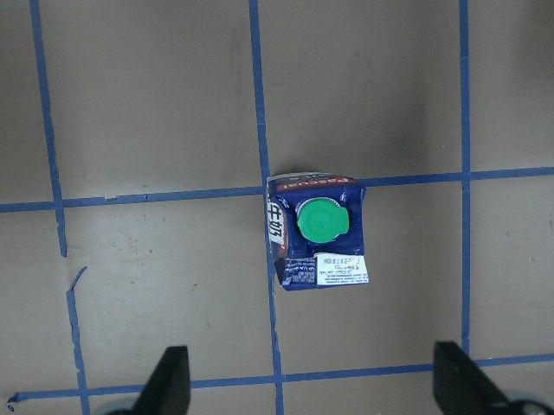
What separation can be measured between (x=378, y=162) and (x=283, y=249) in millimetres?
212

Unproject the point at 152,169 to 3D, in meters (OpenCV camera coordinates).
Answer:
(-0.146, -0.044, 0.466)

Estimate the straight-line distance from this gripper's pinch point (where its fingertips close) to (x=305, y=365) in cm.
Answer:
37.1

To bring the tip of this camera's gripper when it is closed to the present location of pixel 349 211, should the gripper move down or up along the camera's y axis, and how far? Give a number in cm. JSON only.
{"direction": "up", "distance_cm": 5.5}

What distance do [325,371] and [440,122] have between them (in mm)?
333

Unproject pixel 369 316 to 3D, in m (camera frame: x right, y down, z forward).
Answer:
(0.111, 0.134, 0.496)

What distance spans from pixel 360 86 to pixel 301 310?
27.4cm

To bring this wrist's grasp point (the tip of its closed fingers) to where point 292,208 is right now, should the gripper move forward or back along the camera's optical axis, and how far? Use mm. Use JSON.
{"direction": "forward", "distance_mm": 129}

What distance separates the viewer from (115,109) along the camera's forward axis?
45.6 cm

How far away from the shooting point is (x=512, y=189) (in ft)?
1.572

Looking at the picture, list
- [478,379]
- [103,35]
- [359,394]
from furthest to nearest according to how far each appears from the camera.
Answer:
1. [359,394]
2. [103,35]
3. [478,379]

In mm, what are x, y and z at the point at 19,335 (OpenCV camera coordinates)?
(-317, 156, 489)

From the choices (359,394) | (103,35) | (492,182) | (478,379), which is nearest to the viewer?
(478,379)

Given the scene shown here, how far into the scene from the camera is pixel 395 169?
1.550 feet

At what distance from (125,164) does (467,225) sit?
41.0 centimetres

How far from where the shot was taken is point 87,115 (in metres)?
0.456

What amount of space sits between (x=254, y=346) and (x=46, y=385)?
26.5 cm

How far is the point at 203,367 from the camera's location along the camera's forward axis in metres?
0.500

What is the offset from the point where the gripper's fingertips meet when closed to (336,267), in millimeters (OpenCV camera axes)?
(29, -15, 124)

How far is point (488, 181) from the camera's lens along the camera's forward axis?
0.477 metres

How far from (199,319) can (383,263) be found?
23.3cm

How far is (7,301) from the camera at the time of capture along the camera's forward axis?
1.583ft

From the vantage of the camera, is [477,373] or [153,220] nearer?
[477,373]

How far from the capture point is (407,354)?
0.504 meters

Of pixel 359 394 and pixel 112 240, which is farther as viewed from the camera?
pixel 359 394

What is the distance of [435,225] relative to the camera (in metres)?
0.483
